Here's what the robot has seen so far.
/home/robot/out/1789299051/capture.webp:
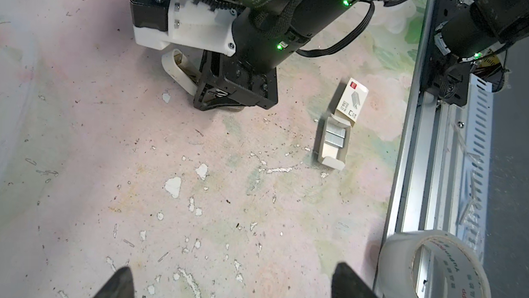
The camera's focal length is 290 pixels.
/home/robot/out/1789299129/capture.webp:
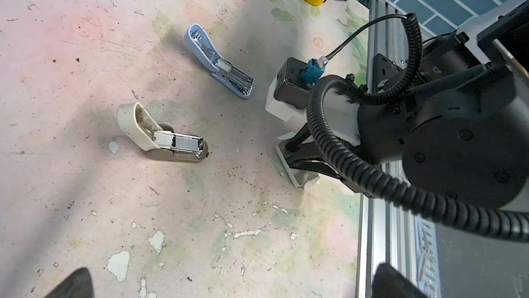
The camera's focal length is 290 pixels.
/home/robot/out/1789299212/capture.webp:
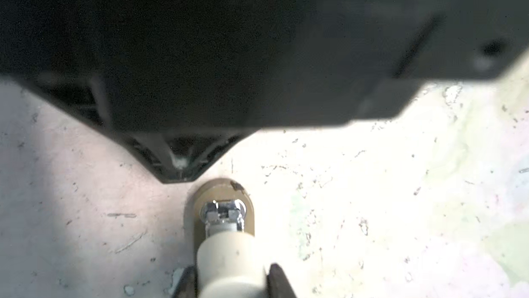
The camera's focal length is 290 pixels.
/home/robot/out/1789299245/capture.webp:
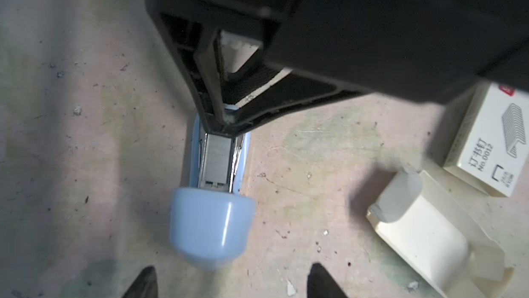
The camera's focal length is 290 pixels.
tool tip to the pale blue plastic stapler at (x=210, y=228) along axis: 1.9 centimetres
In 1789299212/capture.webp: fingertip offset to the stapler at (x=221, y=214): 0.2 centimetres to the left, 0.7 centimetres up, 2.0 centimetres forward
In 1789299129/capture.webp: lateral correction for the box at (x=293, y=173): right
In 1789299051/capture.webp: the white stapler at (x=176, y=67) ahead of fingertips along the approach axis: 22.9 centimetres
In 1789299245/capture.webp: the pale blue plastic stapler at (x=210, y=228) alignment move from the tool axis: 0.7 centimetres to the left, 0.0 centimetres up
